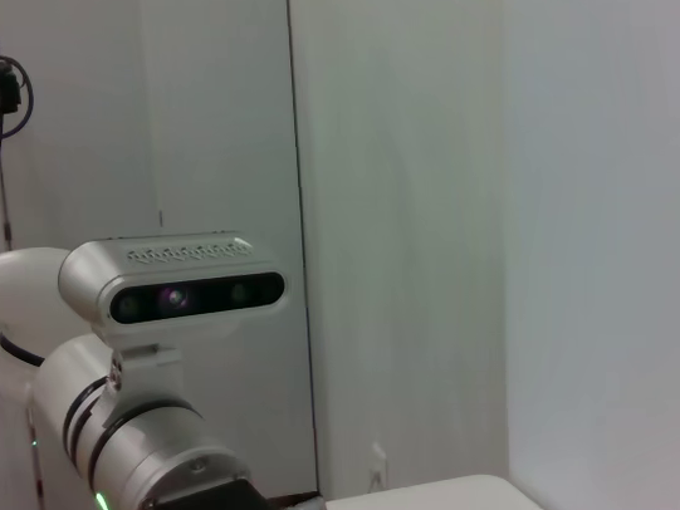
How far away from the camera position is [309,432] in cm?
158.0

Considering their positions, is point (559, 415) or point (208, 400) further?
point (208, 400)

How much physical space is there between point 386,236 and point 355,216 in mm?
117

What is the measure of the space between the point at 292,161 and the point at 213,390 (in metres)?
0.476

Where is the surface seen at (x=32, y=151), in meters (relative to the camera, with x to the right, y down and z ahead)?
(-0.560, -0.189, 1.423)

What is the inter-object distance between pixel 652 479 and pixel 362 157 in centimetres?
79.5

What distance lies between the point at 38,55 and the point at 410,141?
0.728 m

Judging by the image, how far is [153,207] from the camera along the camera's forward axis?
4.807 ft

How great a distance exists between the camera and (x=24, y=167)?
1424mm

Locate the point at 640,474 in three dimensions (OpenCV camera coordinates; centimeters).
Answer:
(24.0, 17.5, 60.4)

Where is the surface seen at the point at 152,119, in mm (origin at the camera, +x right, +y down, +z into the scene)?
(-344, -249, 1422)

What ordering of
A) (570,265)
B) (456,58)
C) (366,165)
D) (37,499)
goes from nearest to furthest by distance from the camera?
(570,265)
(456,58)
(366,165)
(37,499)

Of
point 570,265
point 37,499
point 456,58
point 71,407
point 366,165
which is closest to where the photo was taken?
point 71,407

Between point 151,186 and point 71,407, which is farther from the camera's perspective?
point 151,186

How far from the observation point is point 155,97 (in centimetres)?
141.7

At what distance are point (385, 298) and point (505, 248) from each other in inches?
20.09

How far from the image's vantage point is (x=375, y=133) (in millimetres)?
1223

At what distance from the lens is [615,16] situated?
580 millimetres

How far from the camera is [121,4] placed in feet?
4.578

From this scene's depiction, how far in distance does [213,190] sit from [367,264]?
34.7cm

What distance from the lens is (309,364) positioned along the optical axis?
1.585 metres

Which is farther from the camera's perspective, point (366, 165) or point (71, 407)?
point (366, 165)

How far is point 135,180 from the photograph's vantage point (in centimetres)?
145.0
